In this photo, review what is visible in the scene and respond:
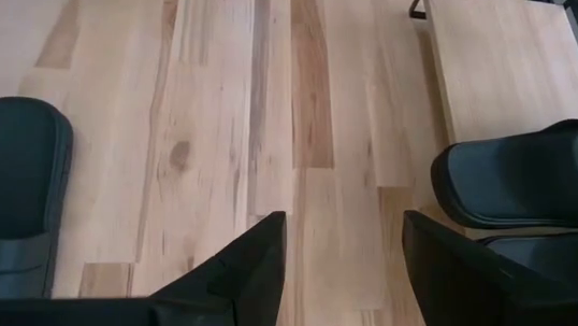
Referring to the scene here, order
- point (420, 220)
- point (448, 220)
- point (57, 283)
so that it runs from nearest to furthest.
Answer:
point (420, 220)
point (57, 283)
point (448, 220)

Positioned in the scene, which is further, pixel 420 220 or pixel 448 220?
pixel 448 220

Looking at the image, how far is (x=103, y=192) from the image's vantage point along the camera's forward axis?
0.325m

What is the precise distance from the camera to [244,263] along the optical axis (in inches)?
2.83

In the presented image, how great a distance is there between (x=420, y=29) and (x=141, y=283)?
0.429m

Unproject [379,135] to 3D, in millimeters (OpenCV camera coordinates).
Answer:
(101, -31, 380)

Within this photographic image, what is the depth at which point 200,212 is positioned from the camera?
1.074 feet

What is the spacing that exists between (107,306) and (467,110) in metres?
0.387

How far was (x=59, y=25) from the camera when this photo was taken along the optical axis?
1.257 feet

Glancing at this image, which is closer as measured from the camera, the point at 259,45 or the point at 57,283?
the point at 57,283

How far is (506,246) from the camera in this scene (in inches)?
10.96

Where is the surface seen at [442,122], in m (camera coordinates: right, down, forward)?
(0.180, -0.048, 0.395)

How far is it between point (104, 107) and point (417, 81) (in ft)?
1.128

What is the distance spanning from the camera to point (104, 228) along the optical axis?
313mm

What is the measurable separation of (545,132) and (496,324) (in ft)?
1.110

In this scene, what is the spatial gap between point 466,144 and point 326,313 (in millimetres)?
198

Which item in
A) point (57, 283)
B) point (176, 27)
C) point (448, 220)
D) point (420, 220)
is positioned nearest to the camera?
point (420, 220)

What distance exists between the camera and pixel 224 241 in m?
0.320

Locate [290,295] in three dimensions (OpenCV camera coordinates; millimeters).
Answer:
(2, 117, 309)

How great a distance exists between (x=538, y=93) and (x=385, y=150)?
192 mm

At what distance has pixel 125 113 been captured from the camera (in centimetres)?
35.5

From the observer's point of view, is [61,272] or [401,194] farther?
[401,194]

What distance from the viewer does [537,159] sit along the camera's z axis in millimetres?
305
